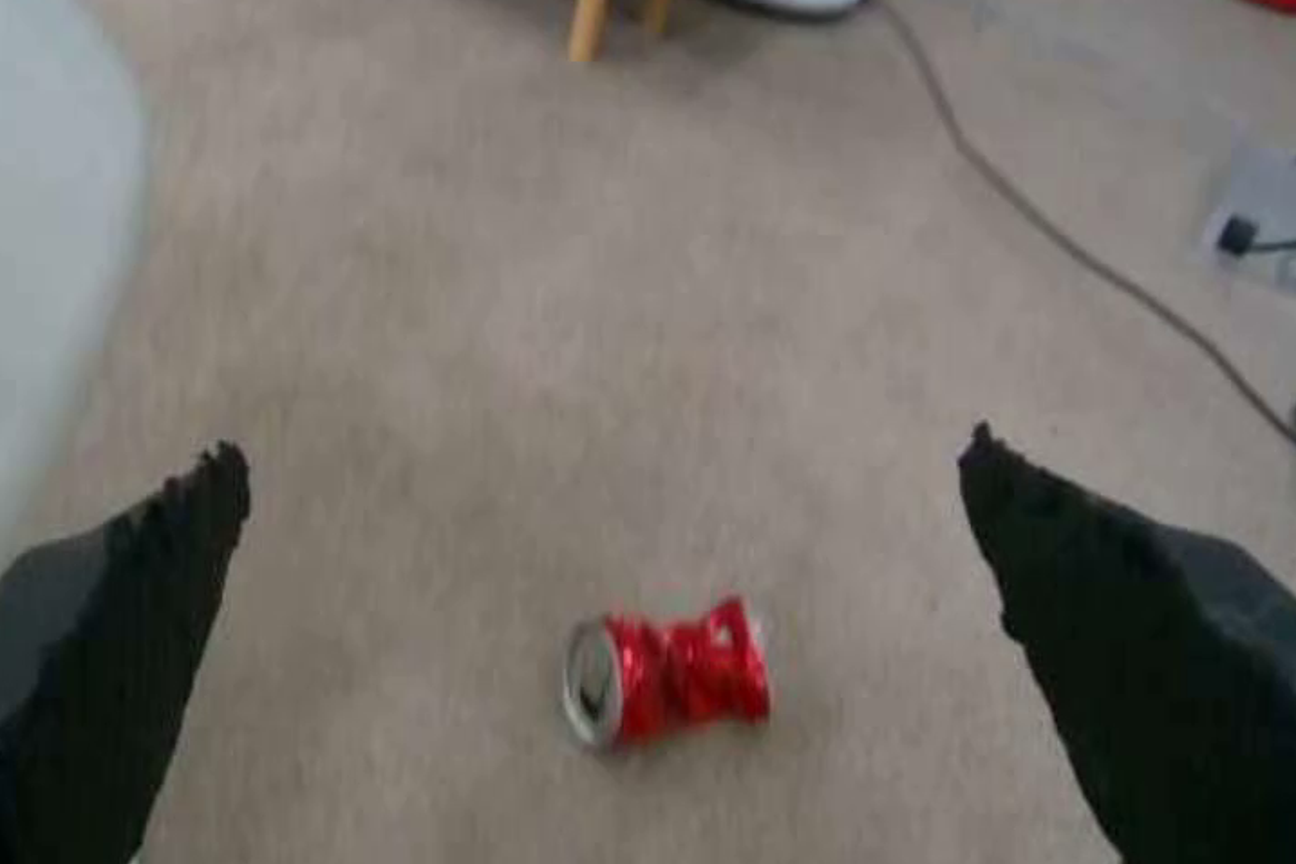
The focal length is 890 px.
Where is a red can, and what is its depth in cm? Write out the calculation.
Position in the image: (671, 675)
Opposite edges: (565, 688), (765, 660)
Apparent size = sqrt((765 - 565)^2 + (688 - 660)^2) = 202 px
Real size: about 11.6 cm
Distance from the camera = focal length * real size / apparent size = 890 * 11.6 / 202 = 51.1 cm
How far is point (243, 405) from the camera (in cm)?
64.5
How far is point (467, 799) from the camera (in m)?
0.477
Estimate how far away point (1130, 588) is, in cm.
9.2
